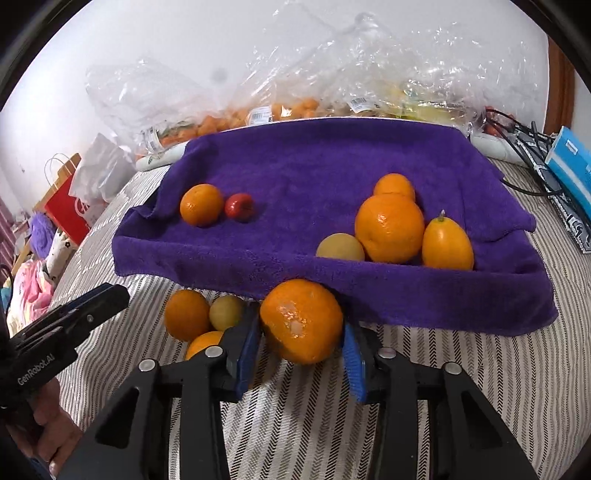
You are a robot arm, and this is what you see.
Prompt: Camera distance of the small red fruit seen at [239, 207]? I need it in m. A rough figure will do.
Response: About 0.18 meters.

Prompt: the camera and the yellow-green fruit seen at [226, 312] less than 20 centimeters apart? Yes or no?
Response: Yes.

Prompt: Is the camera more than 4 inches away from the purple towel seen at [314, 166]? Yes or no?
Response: Yes.

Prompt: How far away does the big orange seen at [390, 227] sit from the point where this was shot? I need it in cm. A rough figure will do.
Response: About 11 centimeters.

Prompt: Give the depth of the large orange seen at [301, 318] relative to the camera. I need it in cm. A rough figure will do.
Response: About 9 centimeters.

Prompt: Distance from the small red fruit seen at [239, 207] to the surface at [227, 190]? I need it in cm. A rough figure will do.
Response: About 7 centimeters.

